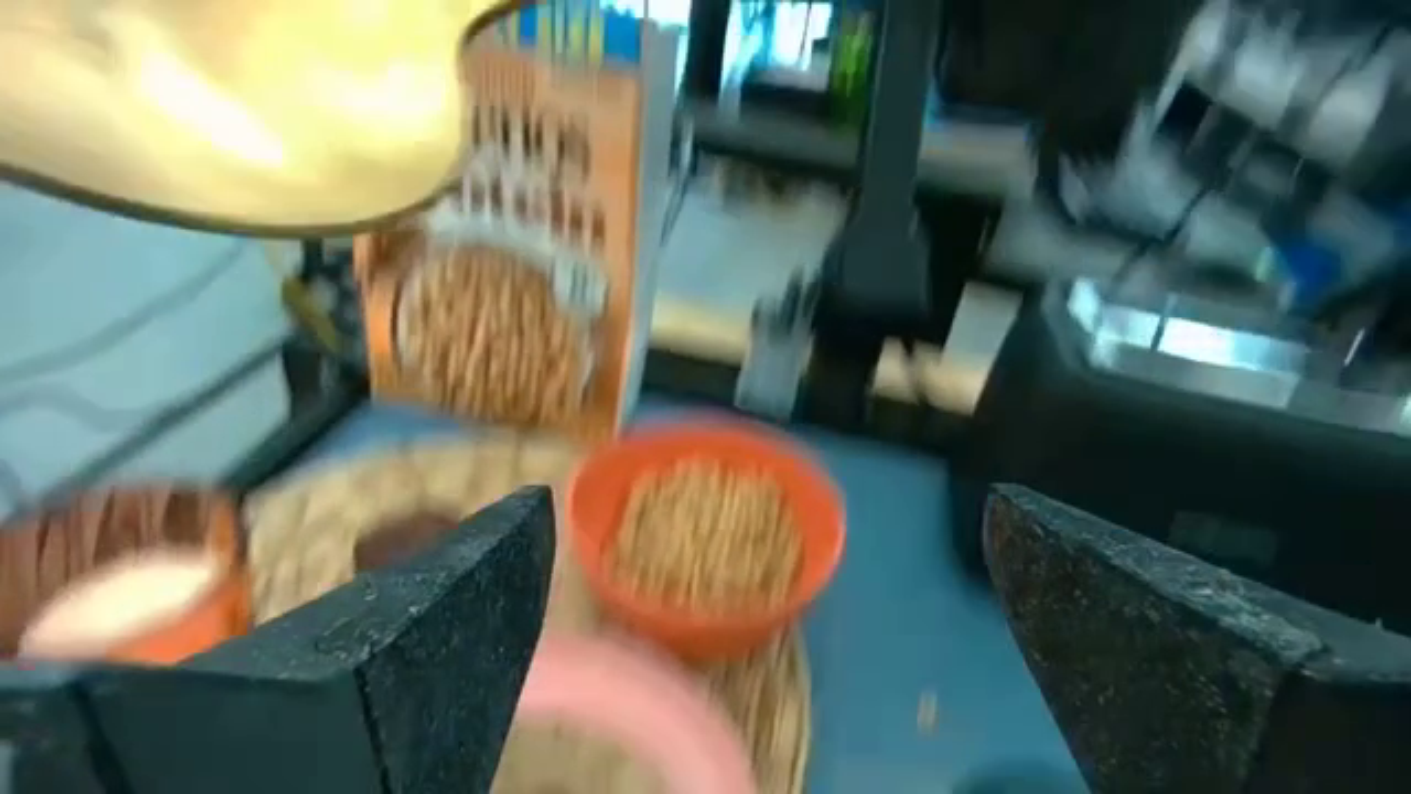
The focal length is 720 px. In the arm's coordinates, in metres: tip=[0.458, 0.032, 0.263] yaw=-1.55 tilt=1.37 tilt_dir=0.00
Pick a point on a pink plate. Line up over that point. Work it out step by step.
Pink plate: at (600, 687)
Where the gripper would land: below the picture
Offset right in the picture: about -0.038 m
Offset up in the picture: about 0.136 m
Picture right, in the arm's axes = (cos(yaw), sin(yaw)) = (cos(-1.55), sin(-1.55)) = (0.021, -1.000)
Picture up, in the arm's axes = (-sin(yaw), cos(yaw)) = (1.000, 0.021)
Move = offset right * picture right + offset up * picture up = -0.038 * (0.021, -1.000) + 0.136 * (1.000, 0.021) = (0.135, 0.041) m
Goal = tip + move = (0.458, 0.032) + (0.135, 0.041) = (0.593, 0.073) m
Distance to move = sqrt(0.135^2 + 0.041^2) = 0.141 m
Lined up already (within 0.02 m)? 0.141 >= 0.02, so no
